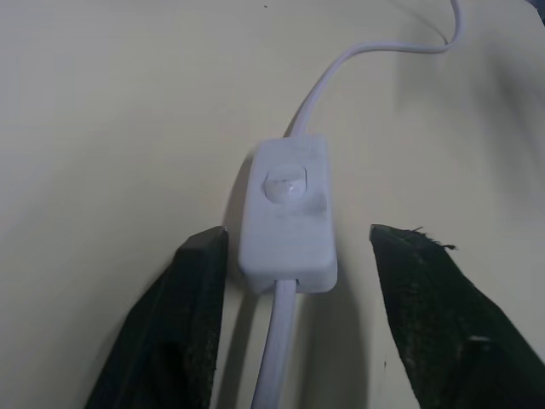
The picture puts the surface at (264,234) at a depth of 0.09 m.
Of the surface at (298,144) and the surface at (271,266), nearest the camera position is the surface at (271,266).
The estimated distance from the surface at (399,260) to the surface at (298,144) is 0.05 m.
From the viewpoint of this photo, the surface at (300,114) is 0.15 m away.
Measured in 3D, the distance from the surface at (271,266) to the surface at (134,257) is 0.04 m.
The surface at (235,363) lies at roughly 0.09 m from the camera.
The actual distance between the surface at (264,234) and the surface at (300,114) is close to 0.08 m.
